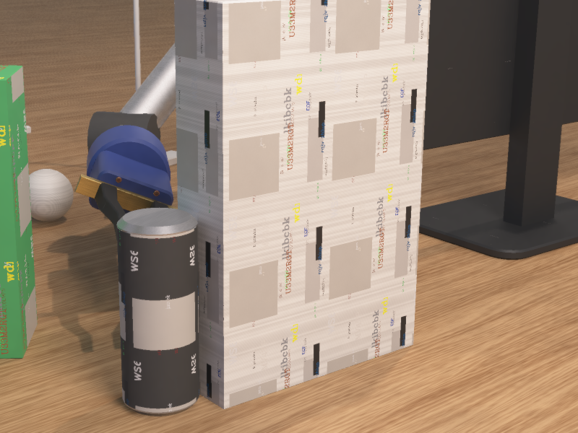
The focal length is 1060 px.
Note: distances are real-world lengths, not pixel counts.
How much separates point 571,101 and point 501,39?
14.7 centimetres

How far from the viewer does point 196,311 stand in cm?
71.6

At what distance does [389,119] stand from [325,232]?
0.094m

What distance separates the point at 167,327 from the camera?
69.8cm

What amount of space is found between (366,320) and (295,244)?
10.3 centimetres

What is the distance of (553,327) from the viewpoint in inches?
34.70

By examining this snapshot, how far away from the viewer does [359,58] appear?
2.408 ft

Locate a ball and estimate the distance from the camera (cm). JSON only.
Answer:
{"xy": [50, 195], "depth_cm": 112.4}

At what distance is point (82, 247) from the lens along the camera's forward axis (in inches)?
42.02

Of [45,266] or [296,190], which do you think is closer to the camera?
[296,190]

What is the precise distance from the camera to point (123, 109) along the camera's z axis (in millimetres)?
1060

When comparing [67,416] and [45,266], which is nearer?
[67,416]

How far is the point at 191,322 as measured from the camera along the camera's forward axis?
710 mm

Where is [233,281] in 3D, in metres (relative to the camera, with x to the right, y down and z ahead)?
(-0.037, 0.043, 0.708)

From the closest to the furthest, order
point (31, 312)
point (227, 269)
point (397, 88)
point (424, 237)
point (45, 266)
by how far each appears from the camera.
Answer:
1. point (227, 269)
2. point (397, 88)
3. point (31, 312)
4. point (45, 266)
5. point (424, 237)

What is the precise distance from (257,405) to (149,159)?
0.299 m

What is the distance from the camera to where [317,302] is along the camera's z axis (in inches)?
29.99

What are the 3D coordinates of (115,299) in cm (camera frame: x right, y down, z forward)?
(-15.1, 7.3, 92.9)
